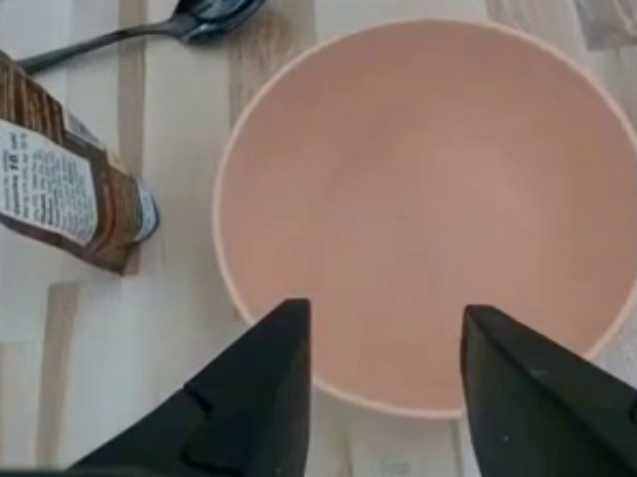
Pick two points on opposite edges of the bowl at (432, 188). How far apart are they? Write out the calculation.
Actual size ≈ 14.7 cm
Opposite edges: (235, 300), (626, 123)
Size in pixels = sqrt((626 - 235)^2 + (300 - 123)^2) = 429 px
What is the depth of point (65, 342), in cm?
31.3
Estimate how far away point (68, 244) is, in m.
0.264
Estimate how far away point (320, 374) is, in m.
0.224
